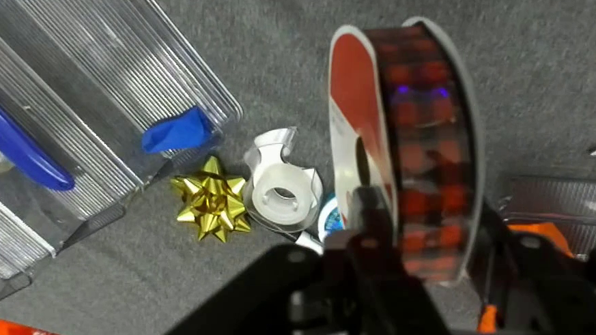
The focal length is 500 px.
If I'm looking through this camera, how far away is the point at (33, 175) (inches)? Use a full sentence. The camera is separated from the point at (33, 175) by 14.7 in.
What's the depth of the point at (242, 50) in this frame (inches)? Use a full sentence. The image puts the point at (242, 50) at a depth of 12.7 in.
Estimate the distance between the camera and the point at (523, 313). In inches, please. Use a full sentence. The point at (523, 313) appears at a camera distance of 4.2 in.
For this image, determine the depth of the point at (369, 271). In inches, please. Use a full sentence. From the lens, the point at (369, 271) is about 4.4 in away.
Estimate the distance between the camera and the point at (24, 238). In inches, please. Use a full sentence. Looking through the camera, the point at (24, 238) is about 15.4 in away.
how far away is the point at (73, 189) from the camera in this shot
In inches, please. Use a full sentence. In camera coordinates, the point at (73, 189) has a depth of 15.1 in.
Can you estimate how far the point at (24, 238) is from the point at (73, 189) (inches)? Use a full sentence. A string stretched from the point at (73, 189) to the point at (24, 238) would measure 2.1 in.
